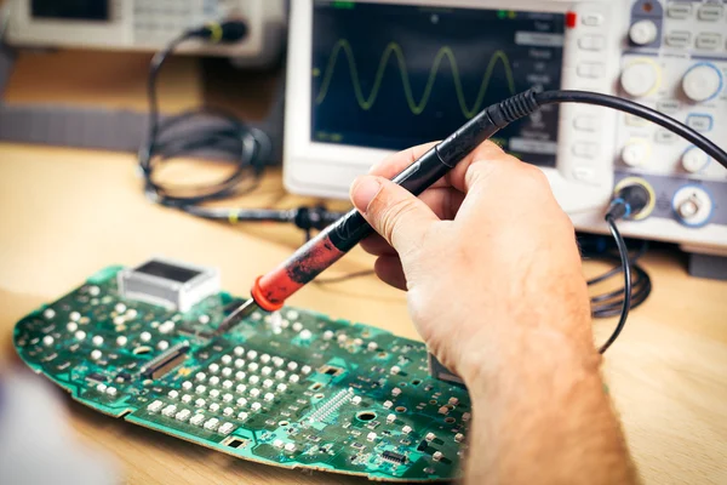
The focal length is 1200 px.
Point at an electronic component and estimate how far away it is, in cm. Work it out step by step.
Location: (251, 386)
Endpoints: (15, 331), (465, 429)
Size in the image = sqrt((465 - 15)**2 + (429 - 331)**2) = 461 px
Real size ~ 22.0 cm
Distance from the camera = focal length * real size / size in the image = 1200 * 22.0 / 461 = 57.3 cm
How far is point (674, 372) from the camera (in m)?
0.615
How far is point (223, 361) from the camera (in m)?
0.594
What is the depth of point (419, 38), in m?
0.730
